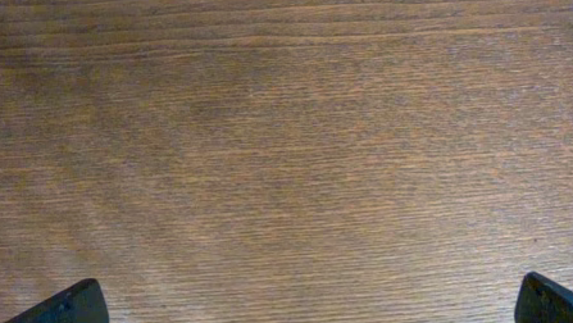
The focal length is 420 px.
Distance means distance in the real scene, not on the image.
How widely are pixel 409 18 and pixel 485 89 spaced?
0.148ft

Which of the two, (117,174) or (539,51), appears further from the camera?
(117,174)

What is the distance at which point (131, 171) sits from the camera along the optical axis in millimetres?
195

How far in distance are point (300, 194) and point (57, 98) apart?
120 millimetres

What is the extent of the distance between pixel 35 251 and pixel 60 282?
0.061 feet

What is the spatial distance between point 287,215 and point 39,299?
125 millimetres

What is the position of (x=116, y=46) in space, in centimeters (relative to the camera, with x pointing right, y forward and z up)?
(-7.7, 19.2, 5.2)

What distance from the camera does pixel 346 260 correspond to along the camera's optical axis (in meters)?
0.187

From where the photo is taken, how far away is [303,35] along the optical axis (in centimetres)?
18.2

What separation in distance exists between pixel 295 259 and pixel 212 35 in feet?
0.352

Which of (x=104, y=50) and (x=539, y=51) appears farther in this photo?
(x=104, y=50)

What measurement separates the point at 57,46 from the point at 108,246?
0.310 ft

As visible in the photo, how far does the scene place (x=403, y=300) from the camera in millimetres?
185

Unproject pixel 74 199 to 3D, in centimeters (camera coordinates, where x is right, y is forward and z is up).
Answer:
(-9.7, 19.9, -1.7)

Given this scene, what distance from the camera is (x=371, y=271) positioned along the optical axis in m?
0.186

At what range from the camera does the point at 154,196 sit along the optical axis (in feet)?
0.638

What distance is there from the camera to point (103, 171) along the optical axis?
0.196m

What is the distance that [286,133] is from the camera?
0.186 metres

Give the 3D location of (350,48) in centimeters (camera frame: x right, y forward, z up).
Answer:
(2.8, 18.1, 5.0)

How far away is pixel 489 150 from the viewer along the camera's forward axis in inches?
6.96
